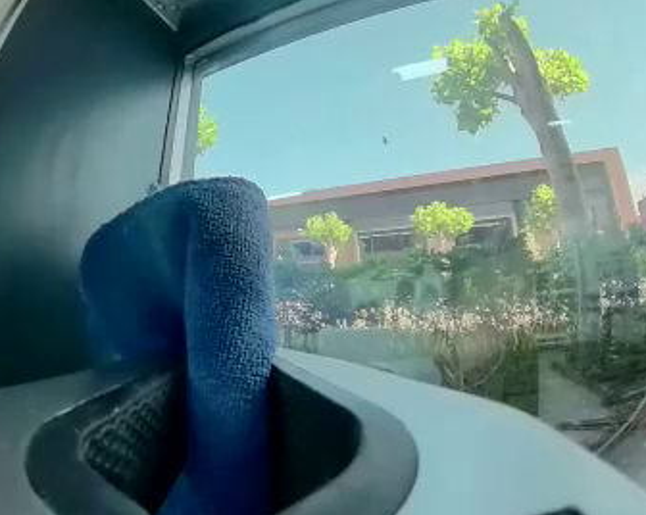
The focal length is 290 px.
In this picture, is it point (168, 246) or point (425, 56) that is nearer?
point (168, 246)

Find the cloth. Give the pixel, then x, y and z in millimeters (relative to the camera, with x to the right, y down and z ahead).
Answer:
[200, 377], at (-36, 39, 83)

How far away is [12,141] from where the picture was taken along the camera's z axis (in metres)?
0.07

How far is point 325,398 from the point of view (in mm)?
79

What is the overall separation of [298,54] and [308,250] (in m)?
0.14

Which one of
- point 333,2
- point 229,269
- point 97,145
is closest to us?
point 229,269

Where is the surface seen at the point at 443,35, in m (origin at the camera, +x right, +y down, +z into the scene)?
(0.087, -0.136, 0.158)

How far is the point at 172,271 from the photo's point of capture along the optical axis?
0.295ft

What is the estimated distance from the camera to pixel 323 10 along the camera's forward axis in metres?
0.16

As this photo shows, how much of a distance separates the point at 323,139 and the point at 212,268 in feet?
0.41

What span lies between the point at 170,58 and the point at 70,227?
14.4 centimetres

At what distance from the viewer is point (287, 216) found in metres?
0.18

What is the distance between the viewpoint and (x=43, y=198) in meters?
0.09

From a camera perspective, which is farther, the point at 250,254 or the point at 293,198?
the point at 293,198

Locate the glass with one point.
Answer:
(518, 221)

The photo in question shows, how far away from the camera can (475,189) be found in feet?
0.53

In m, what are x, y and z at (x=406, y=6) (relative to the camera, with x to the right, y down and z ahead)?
(0.069, -0.163, 0.159)

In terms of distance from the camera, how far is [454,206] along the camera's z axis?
16.4 cm

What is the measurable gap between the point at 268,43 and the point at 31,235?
0.20m
